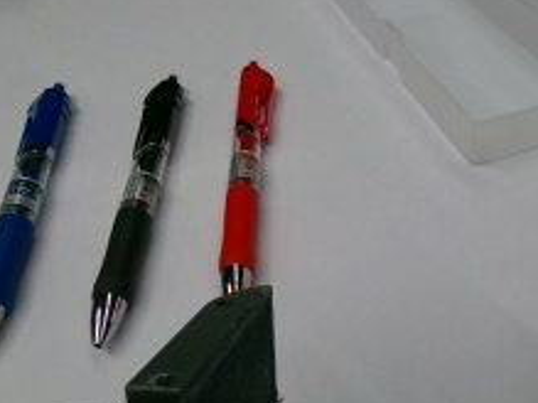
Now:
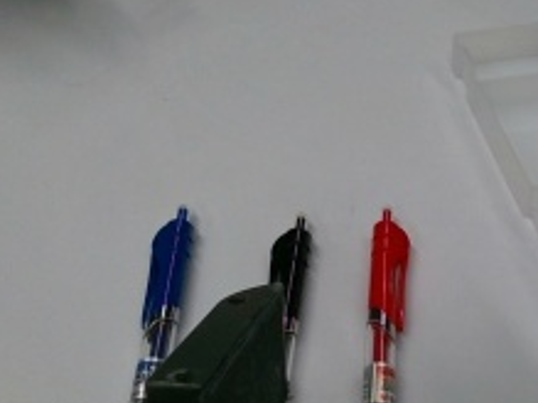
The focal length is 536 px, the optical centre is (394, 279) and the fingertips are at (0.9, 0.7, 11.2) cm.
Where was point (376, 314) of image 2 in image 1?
[242, 122]
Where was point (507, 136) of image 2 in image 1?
[364, 1]
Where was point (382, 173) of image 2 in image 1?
[250, 46]
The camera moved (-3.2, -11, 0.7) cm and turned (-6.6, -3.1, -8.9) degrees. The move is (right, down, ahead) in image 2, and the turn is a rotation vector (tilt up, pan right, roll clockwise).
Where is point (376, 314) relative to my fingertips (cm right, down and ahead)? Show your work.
Same point in image 1: (242, 122)
Lens distortion: small
Corrected for the turn = (242, 122) rotated by (6.6, 3.1, 8.9) degrees = (298, 35)
Disparity in y = 35 - 314 = -279 px
Pixels from centre = 35 - 279 = -244 px
Depth = (focal length · move down - pixels from centre · move ahead) / disparity = (536 · (-11) - (-244) · 0.7) / (-279) = (-5896 - (-170.8)) / (-279) = -5725.2 / (-279) = 20.5 cm
Right of the camera = (x - centre x) · depth / focal length = (376 - 394) · 20.5 / 536 = -0.7 cm
Down from the camera = (y - centre y) · depth / focal length = (314 - 279) · 20.5 / 536 = 1.3 cm
Offset = (right, down, depth) - fingertips = (-0.7, 1.3, 20.5) - (0.9, 0.7, 11.2) = (-1.6, 0.6, 9.3) cm
If I closed now, would that point be between the fingertips? no
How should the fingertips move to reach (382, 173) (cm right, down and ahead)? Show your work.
Same point in image 1: (250, 46)
Lens distortion: small
Corrected for the turn = (250, 46) rotated by (6.6, 3.1, 8.9) degrees = (317, -47)
Disparity in y = -47 - 173 = -220 px
Pixels from centre = -47 - 279 = -326 px
Depth = (focal length · move down - pixels from centre · move ahead) / disparity = (536 · (-11) - (-326) · 0.7) / (-220) = (-5896 - (-228.2)) / (-220) = -5667.8 / (-220) = 25.8 cm
Right of the camera = (x - centre x) · depth / focal length = (382 - 394) · 25.8 / 536 = -0.6 cm
Down from the camera = (y - centre y) · depth / focal length = (173 - 279) · 25.8 / 536 = -5.1 cm
Offset = (right, down, depth) - fingertips = (-0.6, -5.1, 25.8) - (0.9, 0.7, 11.2) = (-1.5, -5.8, 14.6) cm
If I closed now, would that point be between the fingertips? no
